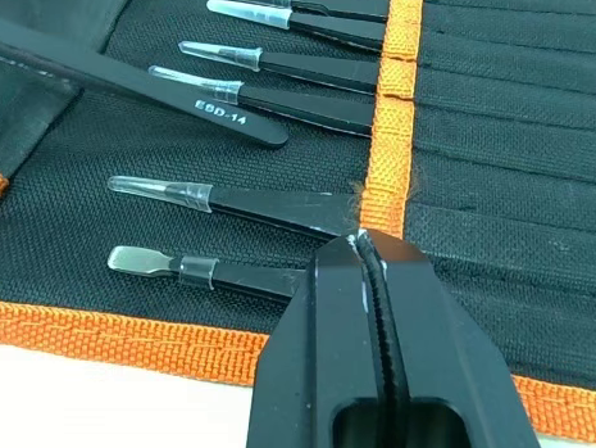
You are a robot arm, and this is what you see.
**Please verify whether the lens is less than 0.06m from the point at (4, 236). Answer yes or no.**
no

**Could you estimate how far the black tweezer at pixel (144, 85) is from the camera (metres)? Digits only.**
0.121

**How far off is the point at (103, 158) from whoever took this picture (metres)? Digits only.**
0.121

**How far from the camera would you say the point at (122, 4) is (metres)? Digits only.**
0.149

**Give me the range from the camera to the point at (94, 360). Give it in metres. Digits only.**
0.099

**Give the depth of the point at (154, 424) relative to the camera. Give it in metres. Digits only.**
0.094

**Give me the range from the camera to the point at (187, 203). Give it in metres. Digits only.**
0.112

